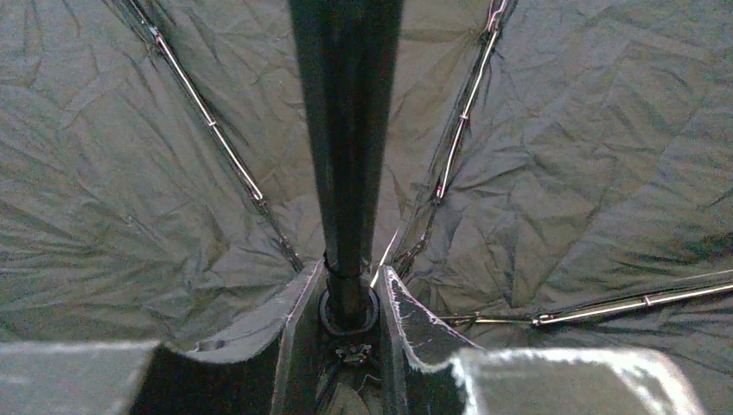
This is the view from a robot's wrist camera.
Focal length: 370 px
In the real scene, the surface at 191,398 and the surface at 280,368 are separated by 2.9 centimetres, point to point.
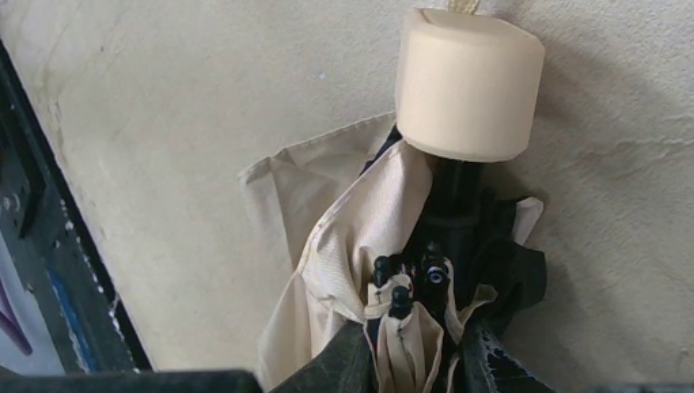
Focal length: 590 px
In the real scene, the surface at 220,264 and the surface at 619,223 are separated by 19.4 centimetres, point to point.
